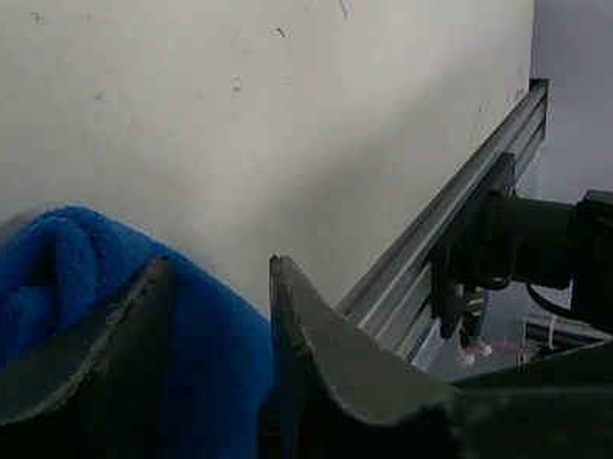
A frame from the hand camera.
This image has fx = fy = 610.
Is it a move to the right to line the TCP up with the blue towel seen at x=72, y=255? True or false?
false
